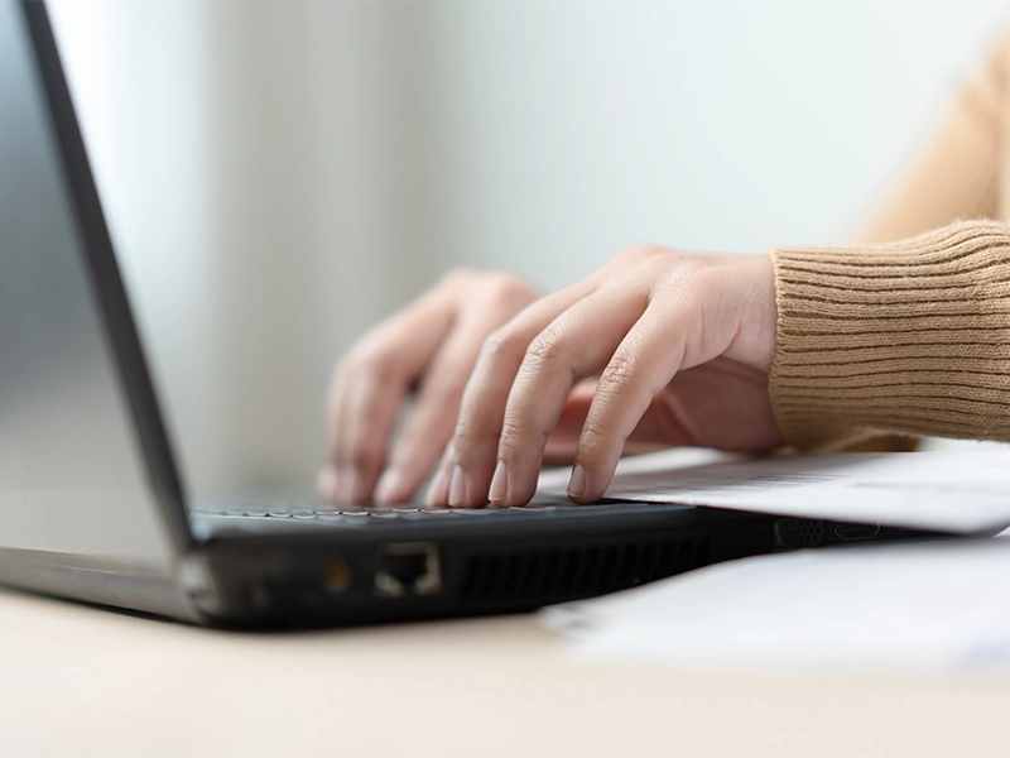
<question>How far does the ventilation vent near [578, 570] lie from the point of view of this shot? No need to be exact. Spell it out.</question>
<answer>thirty-four centimetres</answer>
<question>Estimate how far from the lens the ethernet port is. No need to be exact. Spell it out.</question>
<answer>thirty-three centimetres</answer>
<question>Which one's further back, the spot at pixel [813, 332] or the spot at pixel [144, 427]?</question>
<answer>the spot at pixel [813, 332]</answer>
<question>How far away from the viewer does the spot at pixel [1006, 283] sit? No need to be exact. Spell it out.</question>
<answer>forty-three centimetres</answer>
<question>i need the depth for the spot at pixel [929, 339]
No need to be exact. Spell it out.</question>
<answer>forty-three centimetres</answer>
